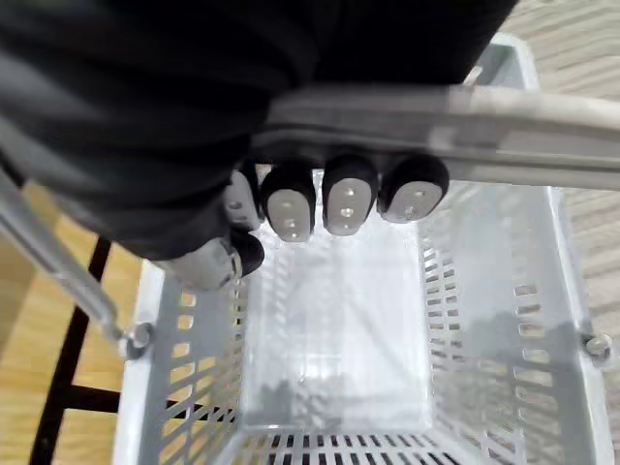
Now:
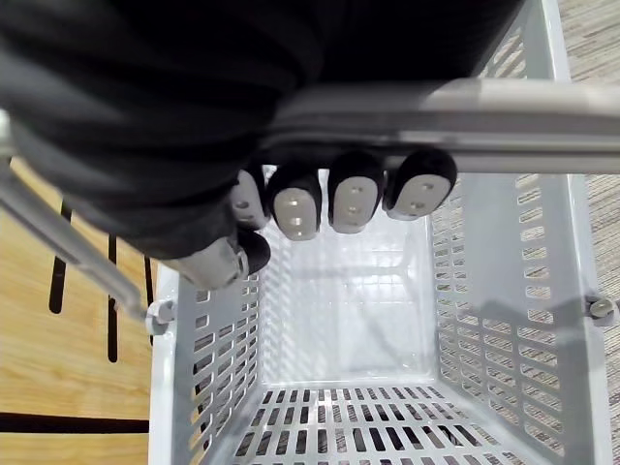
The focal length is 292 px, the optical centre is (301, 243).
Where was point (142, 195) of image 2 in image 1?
on the gripper
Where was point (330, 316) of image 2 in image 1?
[442, 357]
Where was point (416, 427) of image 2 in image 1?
out of view
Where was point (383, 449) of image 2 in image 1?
out of view
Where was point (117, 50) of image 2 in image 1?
on the gripper
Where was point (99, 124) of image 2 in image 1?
on the gripper
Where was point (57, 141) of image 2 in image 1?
on the gripper
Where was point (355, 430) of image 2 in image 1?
out of view
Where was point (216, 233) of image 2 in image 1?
on the gripper
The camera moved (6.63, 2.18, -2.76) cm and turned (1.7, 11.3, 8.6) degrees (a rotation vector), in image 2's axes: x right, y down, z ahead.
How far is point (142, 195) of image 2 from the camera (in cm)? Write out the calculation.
Same point in image 1: it moves with the camera, so can't triangulate
Depth by eye ≈ 5.4 cm
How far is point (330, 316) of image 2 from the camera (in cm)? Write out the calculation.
Same point in image 1: (442, 357)
Lens distortion: small
Without the rotation = (442, 357) rotated by (-1.7, -11.3, -8.6) degrees = (392, 341)
Disparity in x = 392 - 330 = 62 px
Pixels from centre = 392 - 301 = 91 px
Depth = (focal length * move right - pixels from centre * move ahead) / disparity = (292 * 6.63 - 91 * (-2.76)) / 62 = (1935.96 - (-251.16)) / 62 = 2187.12 / 62 = 35.3 cm
